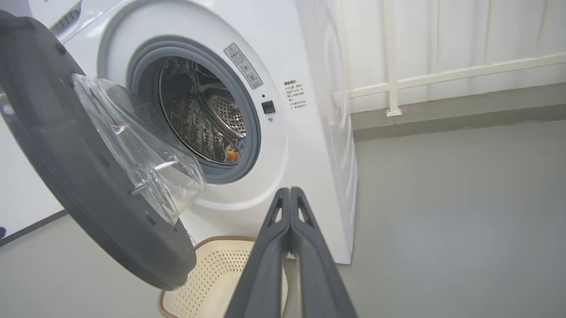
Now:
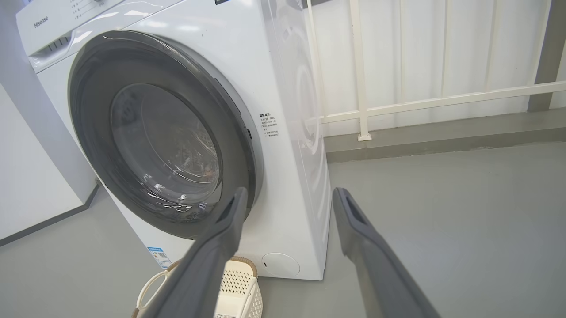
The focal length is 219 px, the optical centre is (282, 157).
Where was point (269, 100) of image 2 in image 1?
[295, 65]
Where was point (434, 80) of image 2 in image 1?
[476, 45]
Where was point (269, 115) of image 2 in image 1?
[295, 83]
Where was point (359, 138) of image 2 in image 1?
[387, 113]
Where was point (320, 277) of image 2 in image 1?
[348, 261]
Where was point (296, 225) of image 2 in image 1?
[323, 206]
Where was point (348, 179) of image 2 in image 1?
[376, 157]
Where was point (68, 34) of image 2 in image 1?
[77, 6]
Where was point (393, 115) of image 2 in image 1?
[426, 87]
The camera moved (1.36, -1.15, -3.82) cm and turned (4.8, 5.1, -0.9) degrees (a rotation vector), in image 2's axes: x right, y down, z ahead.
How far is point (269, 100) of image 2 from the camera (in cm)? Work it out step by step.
Same point in image 1: (295, 65)
Lens distortion: small
Corrected for the turn = (295, 65) rotated by (-4.8, -5.1, 0.9) degrees = (277, 86)
Disparity in y = 86 − 100 = -14 px
Pixels from centre = 86 − 157 = -71 px
Depth = (focal length × move down − pixels from centre × move ahead) / disparity = (219 × (-1.15) − (-71) × (-3.82)) / (-14) = (-251.85 − 271.22) / (-14) = -523.07 / (-14) = 37.4 cm
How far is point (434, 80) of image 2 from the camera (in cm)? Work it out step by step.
Same point in image 1: (476, 45)
Lens distortion: too large to triangulate
Depth by eye ≈ 97.8 cm
